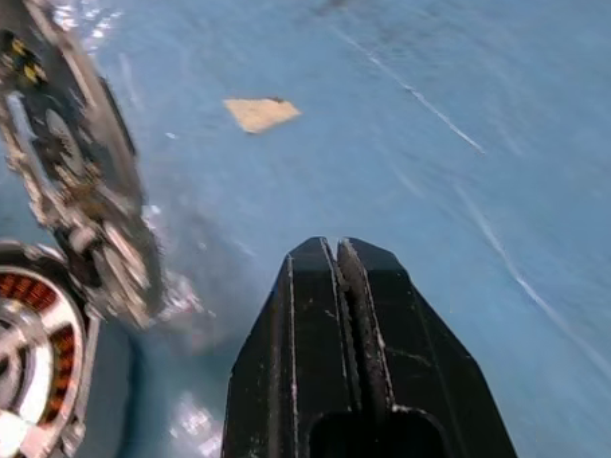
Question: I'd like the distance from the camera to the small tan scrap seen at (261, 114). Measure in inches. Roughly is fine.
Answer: I'd estimate 9 in.

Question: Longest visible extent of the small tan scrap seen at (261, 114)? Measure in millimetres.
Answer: My estimate is 30 mm.

